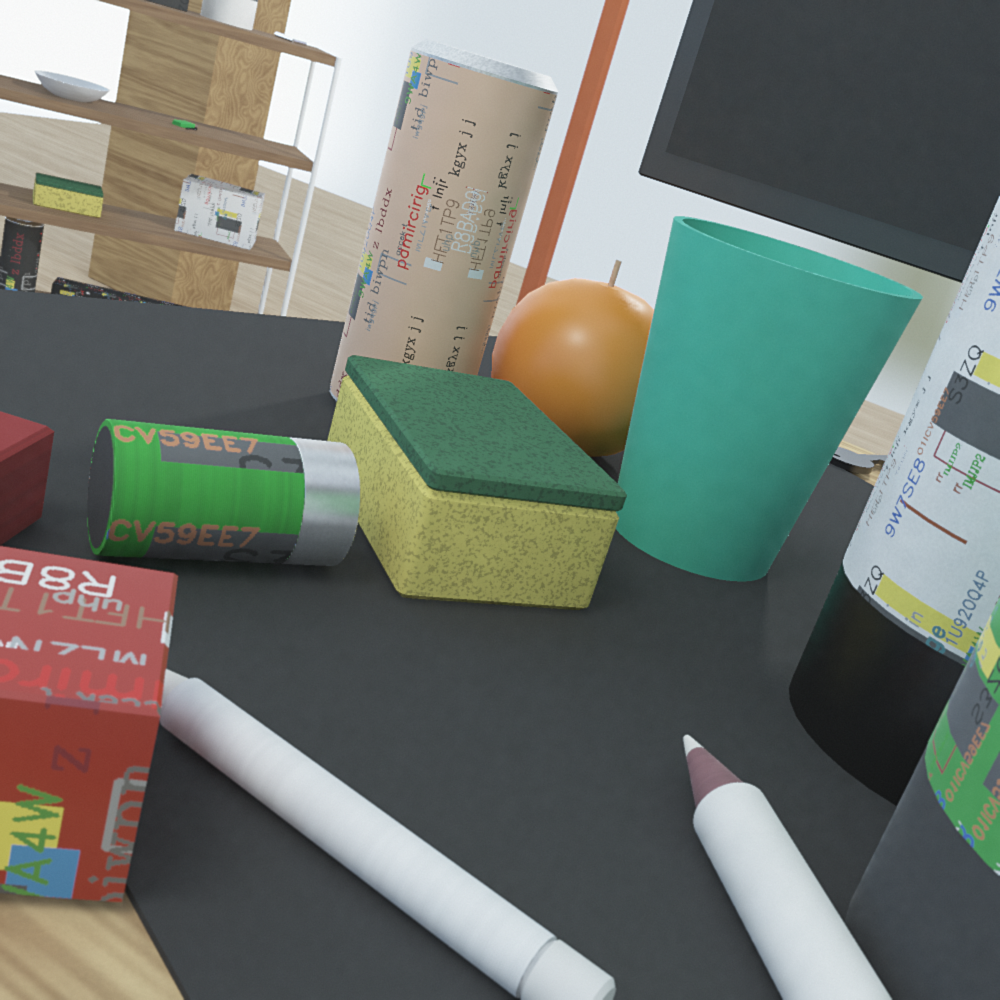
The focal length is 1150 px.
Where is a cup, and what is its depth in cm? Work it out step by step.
Location: (747, 392)
Endpoints: (640, 374), (840, 440)
Size in pixels = √((840 - 640)² + (440 - 374)²) = 211 px
True size ≈ 6.8 cm
Distance from the camera = focal length × true size / size in pixels = 1150 × 6.8 / 211 = 37.1 cm
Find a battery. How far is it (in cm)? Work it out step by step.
Location: (220, 495)
Endpoints: (88, 486), (359, 499)
Size in pixels = √((359 - 88)² + (499 - 486)²) = 271 px
True size ≈ 6.6 cm
Distance from the camera = focal length × true size / size in pixels = 1150 × 6.6 / 271 = 28.0 cm
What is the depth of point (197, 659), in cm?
25.0
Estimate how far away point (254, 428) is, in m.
0.388
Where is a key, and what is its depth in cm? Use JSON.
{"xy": [856, 461], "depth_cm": 56.9}
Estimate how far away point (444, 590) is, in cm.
30.6
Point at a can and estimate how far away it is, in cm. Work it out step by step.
Location: (446, 210)
Endpoints: (370, 217), (512, 252)
Size in pixels = √((512 - 370)² + (252 - 217)²) = 146 px
True size ≈ 5.2 cm
Distance from the camera = focal length × true size / size in pixels = 1150 × 5.2 / 146 = 41.0 cm
